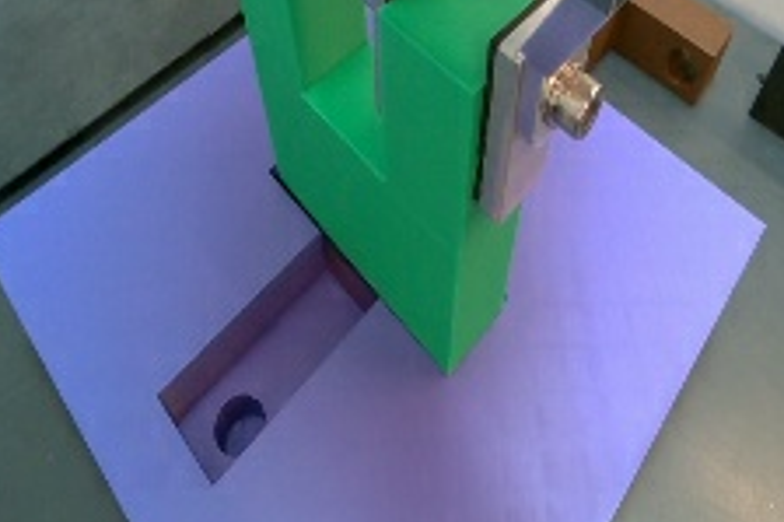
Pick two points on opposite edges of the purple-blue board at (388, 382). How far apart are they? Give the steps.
Real span ≈ 24.2 cm
Edges: (37, 192), (616, 505)
Span in the image = sqrt((616 - 37)^2 + (505 - 192)^2) = 658 px
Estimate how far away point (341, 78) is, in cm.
18.8
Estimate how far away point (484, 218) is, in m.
0.156
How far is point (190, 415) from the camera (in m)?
0.207
